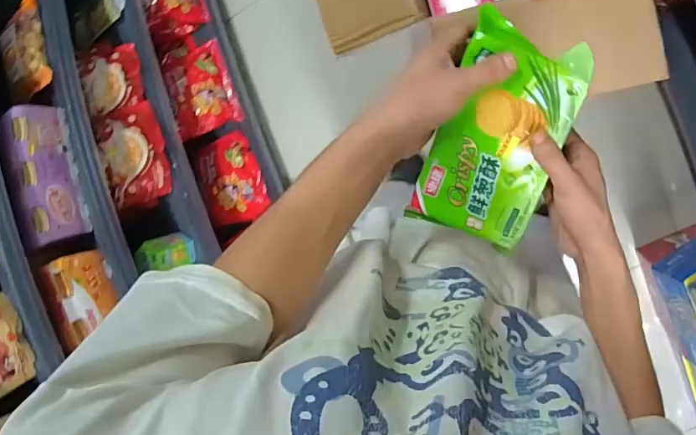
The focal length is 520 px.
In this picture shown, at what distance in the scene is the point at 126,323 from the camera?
1.067 feet

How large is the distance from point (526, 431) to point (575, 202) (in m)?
0.198

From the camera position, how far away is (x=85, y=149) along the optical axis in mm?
930

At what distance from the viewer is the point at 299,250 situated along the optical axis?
1.317 ft

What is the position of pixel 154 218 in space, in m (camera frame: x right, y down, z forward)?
(-0.455, 0.002, 1.147)

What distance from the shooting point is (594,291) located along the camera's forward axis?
1.313 ft

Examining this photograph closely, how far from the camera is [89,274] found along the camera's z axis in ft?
2.776

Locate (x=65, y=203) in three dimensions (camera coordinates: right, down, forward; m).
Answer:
(-0.533, -0.027, 0.864)

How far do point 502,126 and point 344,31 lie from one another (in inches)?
14.22

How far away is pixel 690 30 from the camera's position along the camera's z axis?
1.011m

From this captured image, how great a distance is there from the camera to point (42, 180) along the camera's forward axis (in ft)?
2.686

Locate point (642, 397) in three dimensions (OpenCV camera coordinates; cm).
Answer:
(24.8, 15.8, 37.2)

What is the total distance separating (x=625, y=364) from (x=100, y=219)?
2.985ft

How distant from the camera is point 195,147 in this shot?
1.488 m

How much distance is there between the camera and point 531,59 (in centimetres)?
37.4
